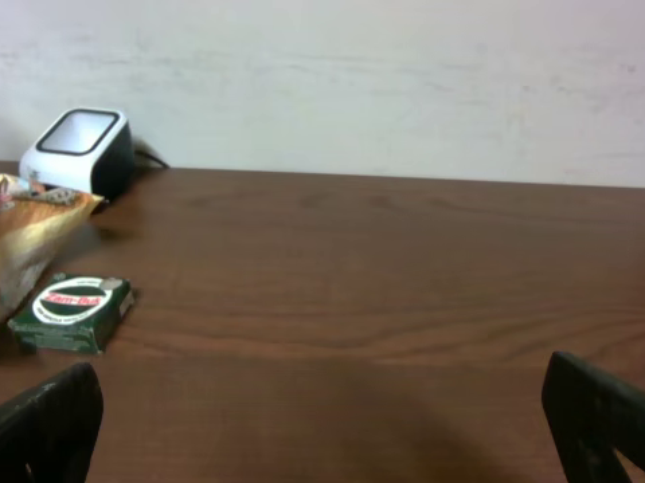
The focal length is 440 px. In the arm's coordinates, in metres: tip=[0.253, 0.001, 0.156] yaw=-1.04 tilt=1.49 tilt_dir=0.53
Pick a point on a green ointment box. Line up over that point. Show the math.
Green ointment box: pixel (69, 319)
Going straight down, the gripper lands: below the image
Gap right in the image: about -0.172 m
Gap up in the image: about 0.177 m
Image right, in the arm's axes = (cos(yaw), sin(yaw)) = (cos(-1.04), sin(-1.04)) = (0.506, -0.862)
Image up, in the arm's axes = (-sin(yaw), cos(yaw)) = (0.862, 0.506)
Move = gap right * image right + gap up * image up = -0.172 * (0.506, -0.862) + 0.177 * (0.862, 0.506) = (0.066, 0.238) m
New position = tip + move = (0.253, 0.001) + (0.066, 0.238) = (0.319, 0.239) m
Distance to move = sqrt(0.066^2 + 0.238^2) = 0.247 m
Lined up before the move (within 0.02 m)? 0.247 >= 0.02, so no
